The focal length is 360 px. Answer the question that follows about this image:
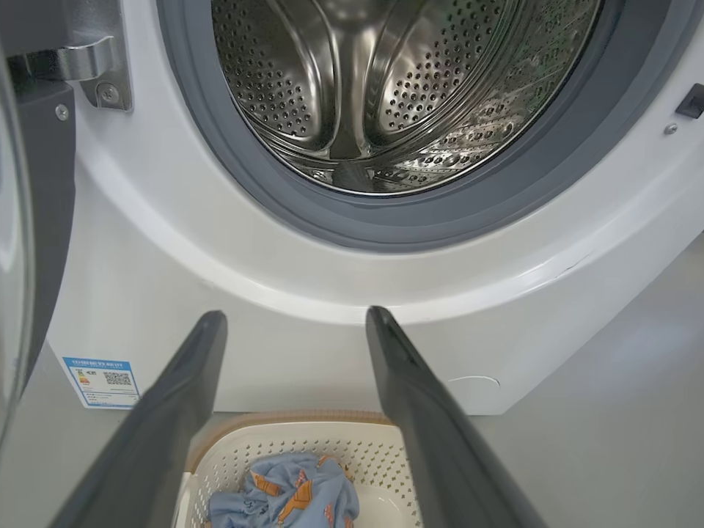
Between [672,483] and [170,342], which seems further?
[672,483]

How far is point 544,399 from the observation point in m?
0.635

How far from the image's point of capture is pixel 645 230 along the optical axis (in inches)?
13.40

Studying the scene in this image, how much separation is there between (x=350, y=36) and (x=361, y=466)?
53.9 cm

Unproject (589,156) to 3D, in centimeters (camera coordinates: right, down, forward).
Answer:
(17.7, -8.1, 29.5)

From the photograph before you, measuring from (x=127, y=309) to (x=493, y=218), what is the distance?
1.049 feet

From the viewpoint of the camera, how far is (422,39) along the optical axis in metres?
0.482

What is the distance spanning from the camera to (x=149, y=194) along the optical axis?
0.239 meters

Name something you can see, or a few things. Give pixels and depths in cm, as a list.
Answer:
- matt grey rubber gasket (396,224): 31.8 cm

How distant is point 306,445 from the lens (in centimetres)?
38.6

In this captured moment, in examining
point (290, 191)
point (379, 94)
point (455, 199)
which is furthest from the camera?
point (379, 94)

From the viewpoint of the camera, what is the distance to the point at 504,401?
553 millimetres

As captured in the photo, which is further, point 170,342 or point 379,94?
point 379,94

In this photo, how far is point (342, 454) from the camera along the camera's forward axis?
40.9 centimetres

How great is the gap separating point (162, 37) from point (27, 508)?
0.464 m

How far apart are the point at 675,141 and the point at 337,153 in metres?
0.399

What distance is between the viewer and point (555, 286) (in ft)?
1.230

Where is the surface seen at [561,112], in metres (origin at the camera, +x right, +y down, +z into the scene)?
(0.164, -0.120, 0.307)
